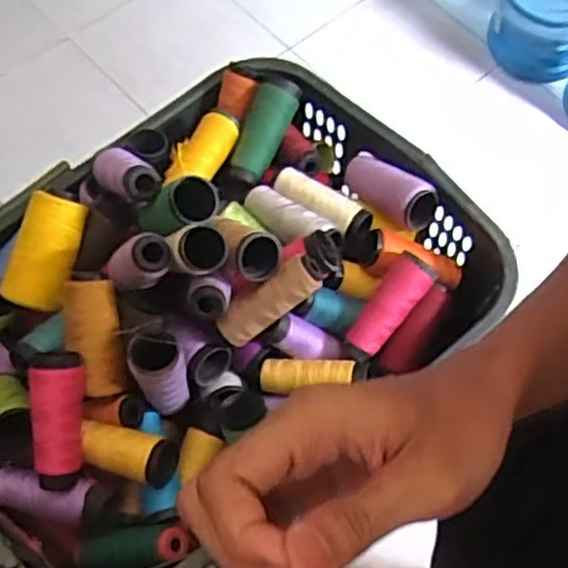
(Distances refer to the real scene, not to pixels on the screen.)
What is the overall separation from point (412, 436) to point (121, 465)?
45.0cm

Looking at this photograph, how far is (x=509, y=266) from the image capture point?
0.697m

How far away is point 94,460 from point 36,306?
0.514 feet

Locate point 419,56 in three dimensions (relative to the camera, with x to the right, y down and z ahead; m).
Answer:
(0.357, -0.587, 1.880)

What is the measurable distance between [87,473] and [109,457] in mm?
32

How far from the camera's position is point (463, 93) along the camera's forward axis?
1.825 m

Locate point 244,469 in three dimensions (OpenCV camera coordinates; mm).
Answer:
(-12, 58, 221)

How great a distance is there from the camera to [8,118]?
1779 millimetres

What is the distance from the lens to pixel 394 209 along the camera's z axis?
2.593 feet

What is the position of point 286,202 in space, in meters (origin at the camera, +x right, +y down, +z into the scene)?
(0.005, -0.084, 0.759)

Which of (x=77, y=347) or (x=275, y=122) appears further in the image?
(x=275, y=122)

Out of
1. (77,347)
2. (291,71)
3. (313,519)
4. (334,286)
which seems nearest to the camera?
(313,519)

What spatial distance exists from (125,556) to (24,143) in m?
1.355

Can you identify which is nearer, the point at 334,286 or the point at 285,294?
the point at 285,294

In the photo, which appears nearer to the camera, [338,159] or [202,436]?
[202,436]

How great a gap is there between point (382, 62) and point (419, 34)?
12.8 cm

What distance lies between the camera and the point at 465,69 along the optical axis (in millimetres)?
1821

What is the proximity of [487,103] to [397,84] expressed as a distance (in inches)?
9.30

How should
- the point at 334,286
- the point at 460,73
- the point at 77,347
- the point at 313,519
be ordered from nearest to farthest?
the point at 313,519, the point at 77,347, the point at 334,286, the point at 460,73

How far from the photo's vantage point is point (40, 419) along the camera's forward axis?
0.616 meters

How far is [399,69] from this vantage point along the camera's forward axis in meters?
1.875

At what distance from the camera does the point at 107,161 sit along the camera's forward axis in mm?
708

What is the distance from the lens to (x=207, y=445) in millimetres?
688
